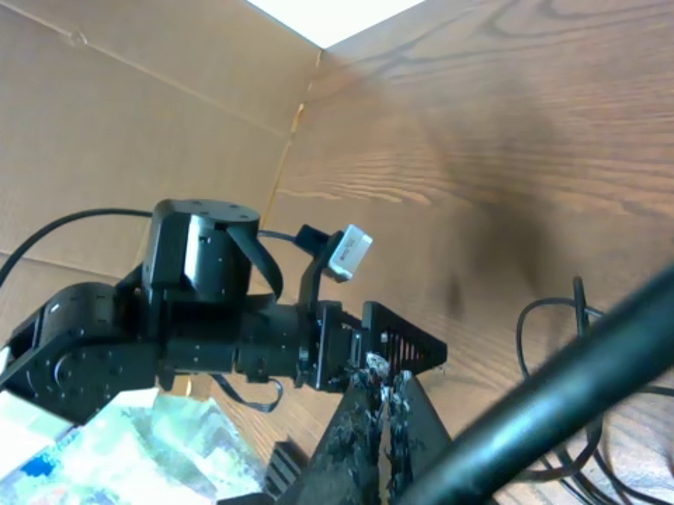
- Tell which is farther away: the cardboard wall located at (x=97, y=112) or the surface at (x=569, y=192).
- The cardboard wall located at (x=97, y=112)
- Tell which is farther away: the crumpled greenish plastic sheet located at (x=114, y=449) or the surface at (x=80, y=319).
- The crumpled greenish plastic sheet located at (x=114, y=449)
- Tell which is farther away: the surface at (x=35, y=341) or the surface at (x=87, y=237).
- The surface at (x=87, y=237)
